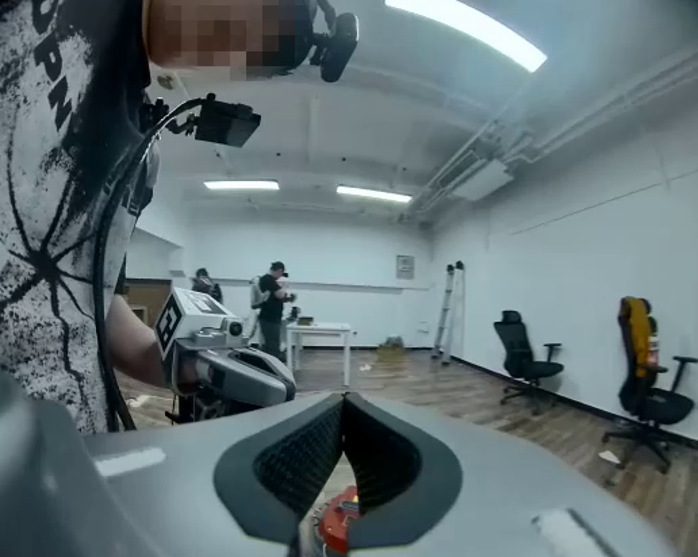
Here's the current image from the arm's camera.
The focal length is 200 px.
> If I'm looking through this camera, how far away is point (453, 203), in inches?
approx. 160.2 inches
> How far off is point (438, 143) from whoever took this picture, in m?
approx. 2.699 meters
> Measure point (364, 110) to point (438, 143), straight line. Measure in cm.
approx. 122.7 centimeters
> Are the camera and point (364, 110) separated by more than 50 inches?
yes
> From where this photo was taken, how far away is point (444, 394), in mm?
approx. 2490 millimeters
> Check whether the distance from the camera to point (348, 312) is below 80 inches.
no
